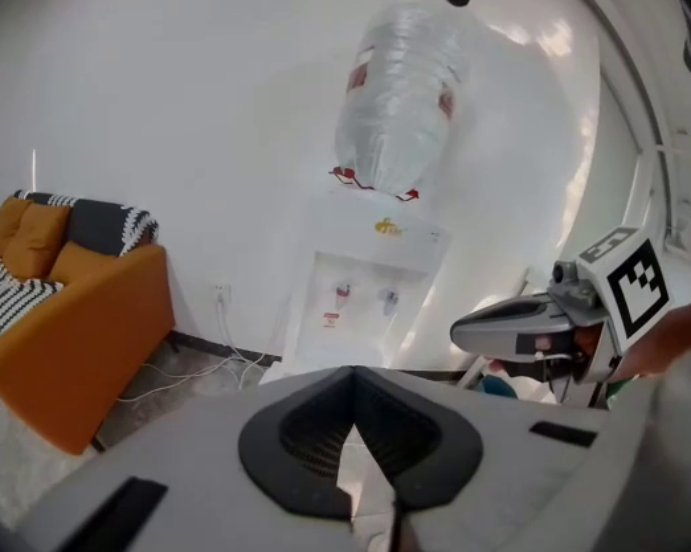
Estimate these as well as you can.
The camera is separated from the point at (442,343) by 36.7 inches.
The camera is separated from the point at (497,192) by 23.9 inches.
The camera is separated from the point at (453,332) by 6.8 inches.
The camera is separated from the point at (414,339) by 35.3 inches.
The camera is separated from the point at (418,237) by 14.4 inches.
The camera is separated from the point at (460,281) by 30.3 inches.
